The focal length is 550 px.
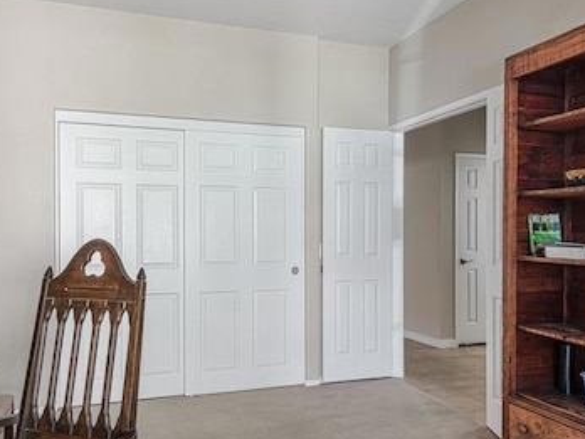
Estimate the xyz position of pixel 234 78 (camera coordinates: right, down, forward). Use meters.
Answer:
(-0.45, -1.10, 4.36)

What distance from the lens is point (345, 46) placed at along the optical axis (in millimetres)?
4722

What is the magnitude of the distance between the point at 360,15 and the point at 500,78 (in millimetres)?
1201

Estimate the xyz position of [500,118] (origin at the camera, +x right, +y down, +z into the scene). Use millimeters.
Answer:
(1285, -622, 3464)

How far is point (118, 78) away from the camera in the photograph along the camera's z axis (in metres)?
4.05

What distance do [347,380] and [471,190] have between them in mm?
2884

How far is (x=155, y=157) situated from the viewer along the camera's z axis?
413cm

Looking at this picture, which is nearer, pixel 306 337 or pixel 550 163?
pixel 550 163

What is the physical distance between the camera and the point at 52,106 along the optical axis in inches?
153

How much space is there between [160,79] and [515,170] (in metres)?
2.63

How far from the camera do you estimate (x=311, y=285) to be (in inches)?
179

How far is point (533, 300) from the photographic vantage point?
9.11ft

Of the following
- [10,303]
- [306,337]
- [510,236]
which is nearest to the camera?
[510,236]

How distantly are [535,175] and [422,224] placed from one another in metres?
3.39

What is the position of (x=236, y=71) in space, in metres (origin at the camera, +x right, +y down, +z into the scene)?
(-0.44, -1.16, 4.37)

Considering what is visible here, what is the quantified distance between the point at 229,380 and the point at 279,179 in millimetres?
1653

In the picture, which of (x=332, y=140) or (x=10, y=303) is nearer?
(x=10, y=303)

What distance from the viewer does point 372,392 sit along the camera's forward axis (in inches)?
168

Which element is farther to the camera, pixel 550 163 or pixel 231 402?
pixel 231 402

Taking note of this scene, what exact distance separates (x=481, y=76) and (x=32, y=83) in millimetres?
3038

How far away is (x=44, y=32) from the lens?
152 inches

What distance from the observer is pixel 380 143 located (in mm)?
4749

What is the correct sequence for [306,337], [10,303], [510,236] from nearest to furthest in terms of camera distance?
[510,236], [10,303], [306,337]
